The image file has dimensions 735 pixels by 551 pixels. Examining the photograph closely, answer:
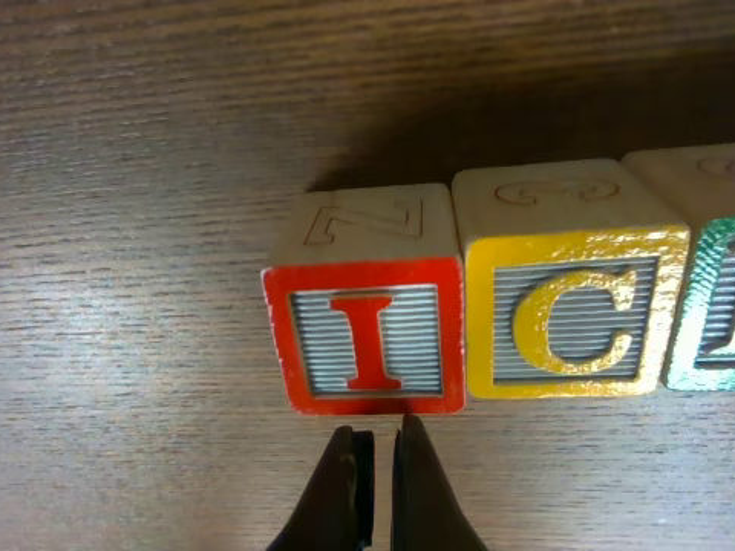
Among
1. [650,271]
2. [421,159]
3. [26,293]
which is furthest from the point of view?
[26,293]

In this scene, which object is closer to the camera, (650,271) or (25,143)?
(650,271)

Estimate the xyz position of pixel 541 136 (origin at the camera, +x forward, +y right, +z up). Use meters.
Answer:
(0.090, 0.031, 0.025)

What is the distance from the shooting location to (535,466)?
133 millimetres

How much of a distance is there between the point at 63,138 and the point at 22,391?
8.0 centimetres

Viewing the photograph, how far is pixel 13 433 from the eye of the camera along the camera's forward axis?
0.482 ft

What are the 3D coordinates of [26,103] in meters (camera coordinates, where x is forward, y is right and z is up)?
(0.096, -0.067, 0.034)

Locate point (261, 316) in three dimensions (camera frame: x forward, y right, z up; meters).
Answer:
(0.116, -0.025, -0.010)

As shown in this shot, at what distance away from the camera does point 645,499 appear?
13.5 centimetres

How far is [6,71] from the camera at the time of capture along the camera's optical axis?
0.093 m

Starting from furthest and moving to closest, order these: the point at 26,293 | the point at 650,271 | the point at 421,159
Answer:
the point at 26,293, the point at 421,159, the point at 650,271

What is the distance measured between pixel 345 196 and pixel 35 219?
71 millimetres

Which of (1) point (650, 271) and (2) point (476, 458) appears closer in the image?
(1) point (650, 271)

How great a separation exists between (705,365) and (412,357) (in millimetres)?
44

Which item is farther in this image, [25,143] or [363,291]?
[25,143]

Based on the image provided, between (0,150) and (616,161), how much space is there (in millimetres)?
122

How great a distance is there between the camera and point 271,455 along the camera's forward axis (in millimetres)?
141

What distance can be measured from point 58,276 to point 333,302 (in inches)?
3.11

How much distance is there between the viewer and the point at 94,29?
8.8 cm

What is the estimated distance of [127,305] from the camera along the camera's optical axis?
0.119 m

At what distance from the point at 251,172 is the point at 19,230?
0.190 feet

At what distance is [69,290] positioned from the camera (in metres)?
0.118

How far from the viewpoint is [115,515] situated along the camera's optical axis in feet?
0.534
